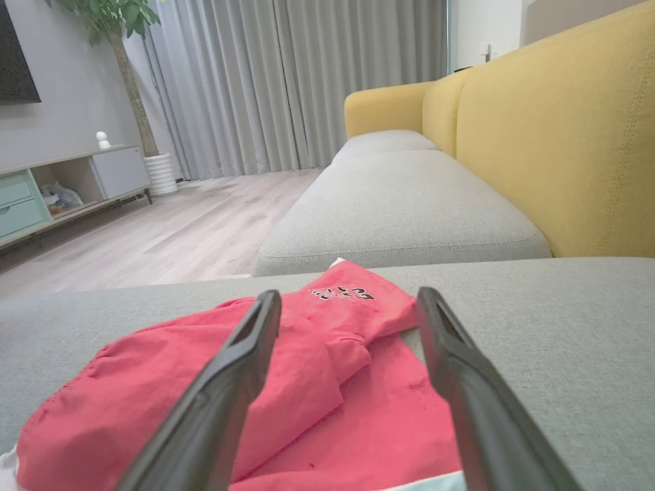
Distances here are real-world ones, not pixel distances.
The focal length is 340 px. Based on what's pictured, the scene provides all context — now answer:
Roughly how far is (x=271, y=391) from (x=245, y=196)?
107.09 inches

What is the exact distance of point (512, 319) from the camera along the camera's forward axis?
289 mm

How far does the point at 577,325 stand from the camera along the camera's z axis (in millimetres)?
271

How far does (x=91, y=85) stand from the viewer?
290.8 cm

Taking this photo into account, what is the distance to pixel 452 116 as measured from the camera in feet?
4.99

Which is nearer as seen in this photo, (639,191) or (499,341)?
(499,341)

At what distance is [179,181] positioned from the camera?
4.02m

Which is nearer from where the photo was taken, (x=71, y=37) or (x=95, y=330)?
(x=95, y=330)

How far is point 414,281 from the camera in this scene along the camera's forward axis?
1.265 feet

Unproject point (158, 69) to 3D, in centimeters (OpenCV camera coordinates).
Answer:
(-172.6, -180.3, 363.8)

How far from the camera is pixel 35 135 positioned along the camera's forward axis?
242.2 cm

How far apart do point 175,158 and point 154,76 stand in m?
0.82

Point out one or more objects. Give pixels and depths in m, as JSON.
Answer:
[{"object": "yellow backrest", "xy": [624, 136], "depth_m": 0.449}, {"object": "shorts", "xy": [112, 395], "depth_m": 0.178}]

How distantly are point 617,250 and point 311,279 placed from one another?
0.48 m

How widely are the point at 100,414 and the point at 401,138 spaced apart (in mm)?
2061

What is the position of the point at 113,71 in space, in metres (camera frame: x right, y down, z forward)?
(-1.903, -1.545, 3.159)

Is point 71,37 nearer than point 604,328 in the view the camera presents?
No

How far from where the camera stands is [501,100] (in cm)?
90.8
